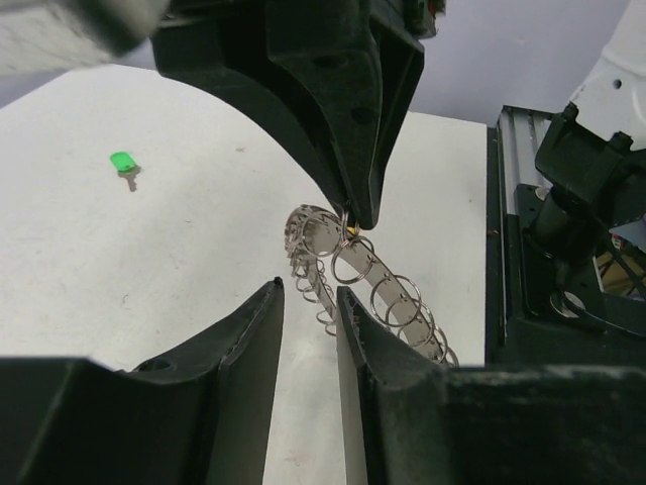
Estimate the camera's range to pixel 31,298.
353 mm.

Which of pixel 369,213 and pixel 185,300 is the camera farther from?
Pixel 185,300.

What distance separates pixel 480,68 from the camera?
588 mm.

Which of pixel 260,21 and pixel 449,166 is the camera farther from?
Pixel 449,166.

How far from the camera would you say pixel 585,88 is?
301 mm.

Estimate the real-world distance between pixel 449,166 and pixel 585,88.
216 mm.

